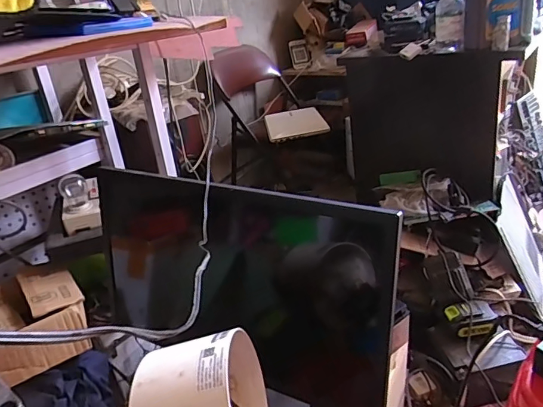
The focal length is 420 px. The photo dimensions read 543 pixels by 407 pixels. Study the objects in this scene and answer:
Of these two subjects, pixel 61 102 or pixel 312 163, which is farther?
pixel 312 163

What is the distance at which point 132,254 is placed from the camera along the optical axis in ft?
3.516

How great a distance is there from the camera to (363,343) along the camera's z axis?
0.709m

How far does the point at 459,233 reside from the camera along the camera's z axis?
1.112 meters

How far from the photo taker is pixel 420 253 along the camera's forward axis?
3.679 ft

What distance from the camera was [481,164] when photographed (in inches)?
47.13

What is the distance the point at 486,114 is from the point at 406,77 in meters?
0.250

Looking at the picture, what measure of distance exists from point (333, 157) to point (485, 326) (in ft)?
3.809

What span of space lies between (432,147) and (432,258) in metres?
0.349

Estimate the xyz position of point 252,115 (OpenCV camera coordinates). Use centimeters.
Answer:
(-9.1, -44.5, 213.6)

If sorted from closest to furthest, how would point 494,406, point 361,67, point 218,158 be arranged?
1. point 494,406
2. point 361,67
3. point 218,158

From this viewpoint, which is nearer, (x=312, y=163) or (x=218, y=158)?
(x=218, y=158)

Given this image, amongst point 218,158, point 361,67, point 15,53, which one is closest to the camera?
point 15,53

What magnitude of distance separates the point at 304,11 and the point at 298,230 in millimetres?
1186

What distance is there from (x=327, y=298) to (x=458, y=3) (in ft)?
2.908

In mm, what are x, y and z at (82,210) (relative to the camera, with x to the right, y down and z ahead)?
(-431, 15, 998)

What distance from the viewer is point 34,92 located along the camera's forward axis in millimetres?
1264

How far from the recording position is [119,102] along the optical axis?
1.283m

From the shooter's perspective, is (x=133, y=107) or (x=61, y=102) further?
(x=61, y=102)

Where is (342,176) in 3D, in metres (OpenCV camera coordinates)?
(0.345, -0.131, 2.018)

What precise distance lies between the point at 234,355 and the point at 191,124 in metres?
0.920

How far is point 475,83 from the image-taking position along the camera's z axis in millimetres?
1144

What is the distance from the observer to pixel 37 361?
0.830 metres
